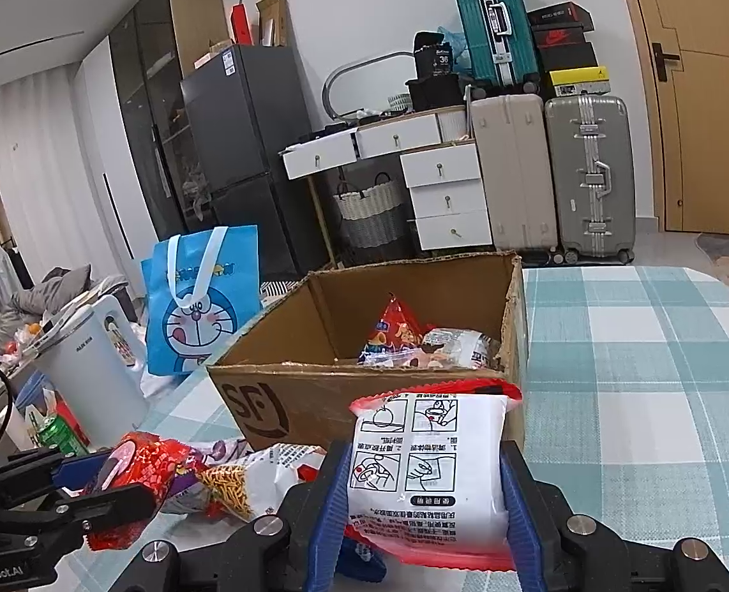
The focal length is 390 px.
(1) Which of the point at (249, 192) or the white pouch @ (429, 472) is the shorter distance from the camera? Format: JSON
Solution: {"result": "white pouch @ (429, 472)"}
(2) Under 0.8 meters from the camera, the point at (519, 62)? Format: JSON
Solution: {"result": false}
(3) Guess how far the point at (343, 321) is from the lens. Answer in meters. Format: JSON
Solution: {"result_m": 0.38}
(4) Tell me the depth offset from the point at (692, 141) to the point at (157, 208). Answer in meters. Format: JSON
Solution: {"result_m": 1.46}
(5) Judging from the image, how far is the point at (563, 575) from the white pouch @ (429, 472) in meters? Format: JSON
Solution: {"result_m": 0.05}
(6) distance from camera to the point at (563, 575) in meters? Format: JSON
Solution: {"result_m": 0.05}
